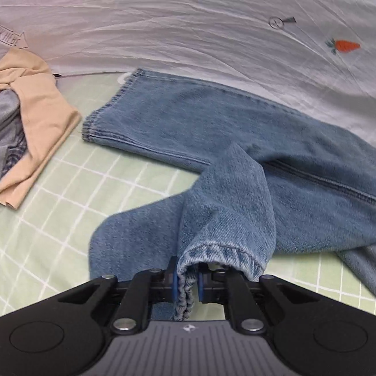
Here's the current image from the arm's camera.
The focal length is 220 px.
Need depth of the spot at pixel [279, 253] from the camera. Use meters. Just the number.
0.20
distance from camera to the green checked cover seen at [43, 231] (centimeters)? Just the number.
19
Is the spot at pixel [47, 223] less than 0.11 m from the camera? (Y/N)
N
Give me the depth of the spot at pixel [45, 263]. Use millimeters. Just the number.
174
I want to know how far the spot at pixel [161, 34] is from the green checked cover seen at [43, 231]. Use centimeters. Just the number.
40
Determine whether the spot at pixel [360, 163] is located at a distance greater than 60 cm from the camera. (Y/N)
N
